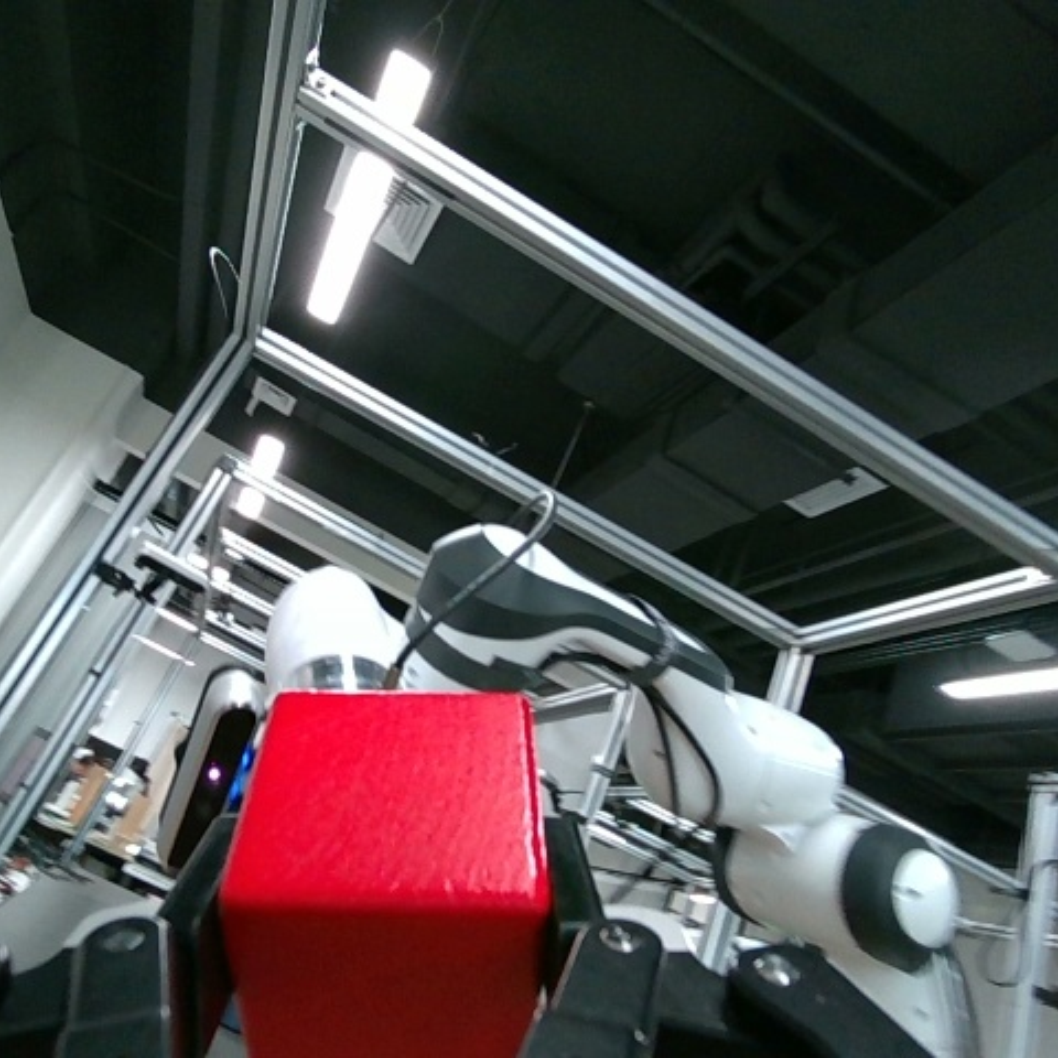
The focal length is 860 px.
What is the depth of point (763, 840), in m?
0.659
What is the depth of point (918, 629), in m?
1.352
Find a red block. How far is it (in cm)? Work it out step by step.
Pixel: (384, 891)
Opposite edges: (225, 875), (547, 875)
Span in pixels = 547 − 225 = 322 px
Actual span ≈ 4.7 cm
Depth = focal length × actual span / span in pixels = 860 × 4.7 / 322 = 12.6 cm
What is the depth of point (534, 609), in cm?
55.6
